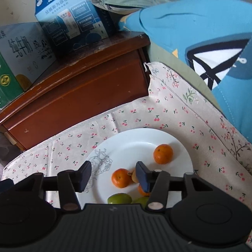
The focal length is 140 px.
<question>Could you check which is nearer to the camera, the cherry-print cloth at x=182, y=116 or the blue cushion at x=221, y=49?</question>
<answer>The blue cushion.</answer>
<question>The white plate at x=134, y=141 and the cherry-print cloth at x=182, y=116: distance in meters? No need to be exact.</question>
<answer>0.11 meters.</answer>
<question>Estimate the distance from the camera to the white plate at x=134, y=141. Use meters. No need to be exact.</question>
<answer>0.29 meters.</answer>
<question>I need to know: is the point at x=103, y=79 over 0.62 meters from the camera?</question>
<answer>No.</answer>
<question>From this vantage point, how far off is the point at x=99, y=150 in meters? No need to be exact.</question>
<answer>0.29 meters.</answer>
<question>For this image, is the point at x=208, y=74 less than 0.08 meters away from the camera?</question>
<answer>No.</answer>
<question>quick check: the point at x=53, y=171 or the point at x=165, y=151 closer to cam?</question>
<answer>The point at x=165, y=151.</answer>
